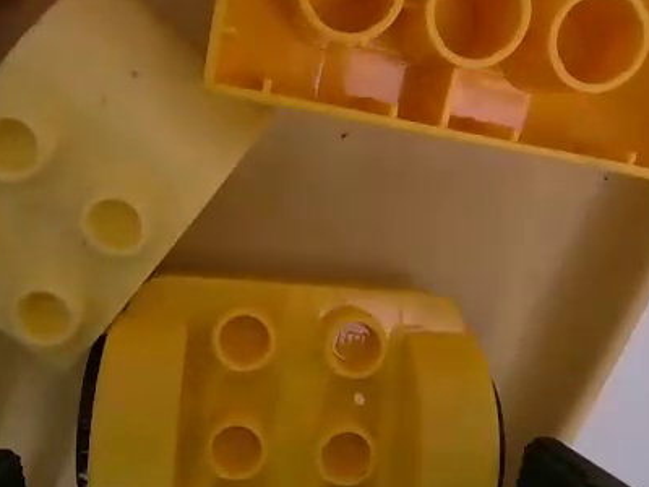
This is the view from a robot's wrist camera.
shift to point the fingers at the yellow wheeled block at <287, 409> = Right 0.1 inches, up 0.5 inches
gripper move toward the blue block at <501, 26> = No blue block in view
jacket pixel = Not visible
